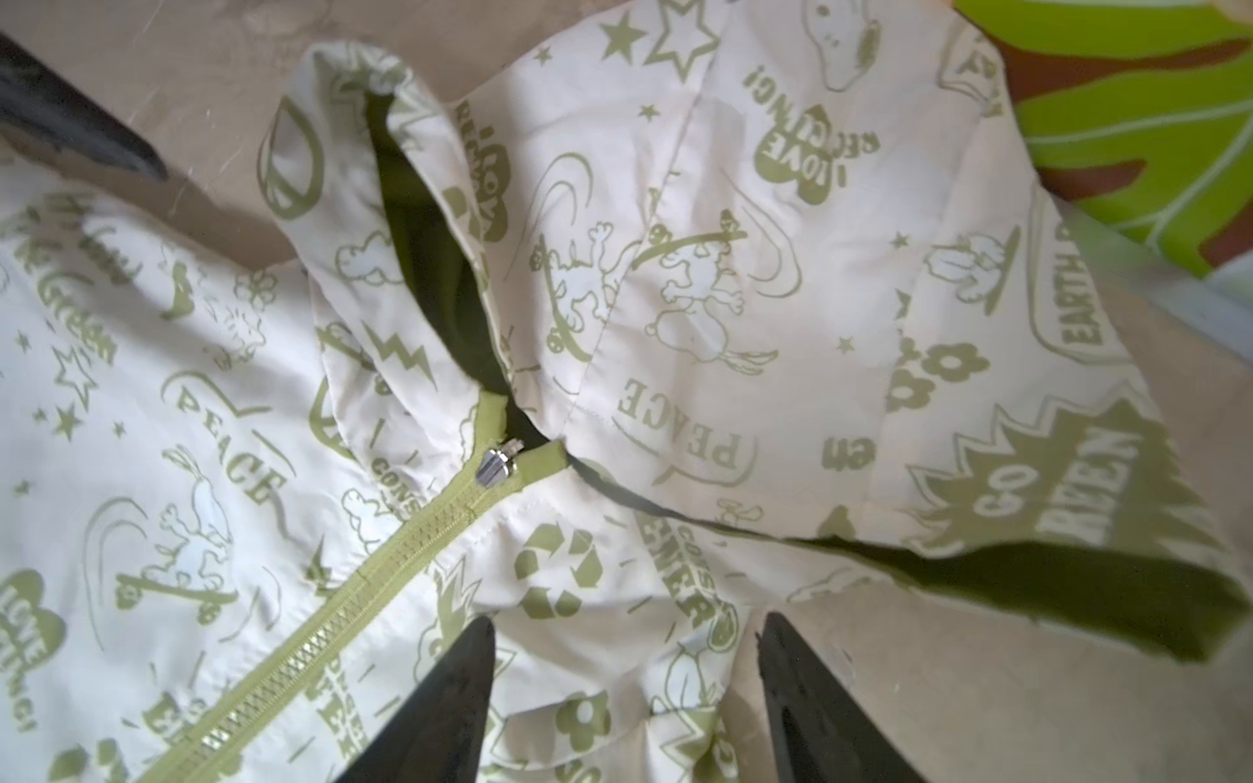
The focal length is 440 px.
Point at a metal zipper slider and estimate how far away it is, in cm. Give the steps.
Pixel: (498, 466)
Edge pixels: (487, 487), (509, 439)
Size in the image = sqrt((509 - 487)^2 + (487 - 439)^2) = 53 px
Physical size ≈ 1.8 cm
Depth = focal length * physical size / size in the image = 440 * 1.8 / 53 = 14.9 cm
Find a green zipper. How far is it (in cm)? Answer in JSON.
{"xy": [215, 740], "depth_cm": 16.1}
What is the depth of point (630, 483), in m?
0.15
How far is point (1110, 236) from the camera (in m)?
0.19
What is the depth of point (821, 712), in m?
0.07
